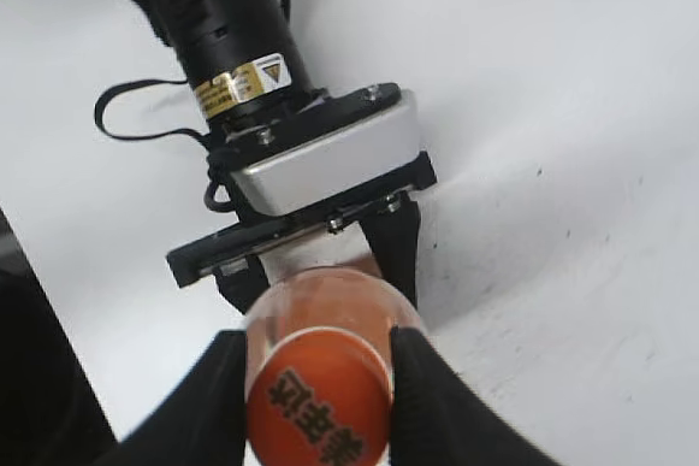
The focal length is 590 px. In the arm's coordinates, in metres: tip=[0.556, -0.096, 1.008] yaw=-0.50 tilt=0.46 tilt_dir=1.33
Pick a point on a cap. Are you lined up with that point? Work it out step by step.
Cap: at (318, 425)
Going straight down, the gripper lands at: (320, 379)
Error right in the image ≈ 0.001 m
Error up in the image ≈ -0.005 m
Image right, in the arm's axes = (cos(yaw), sin(yaw)) = (cos(-0.50), sin(-0.50)) = (0.878, -0.479)
Image up, in the arm's axes = (-sin(yaw), cos(yaw)) = (0.479, 0.878)
Move = error right · image right + error up · image up = 0.001 · (0.878, -0.479) + (-0.005) · (0.479, 0.878) = (-0.002, -0.005) m
New position = tip + move = (0.556, -0.096) + (-0.002, -0.005) = (0.554, -0.101) m
Length of the move = √((-0.002)² + (-0.005)²) = 0.005 m
Lined up (within 0.02 m)? 0.005 < 0.02, so yes
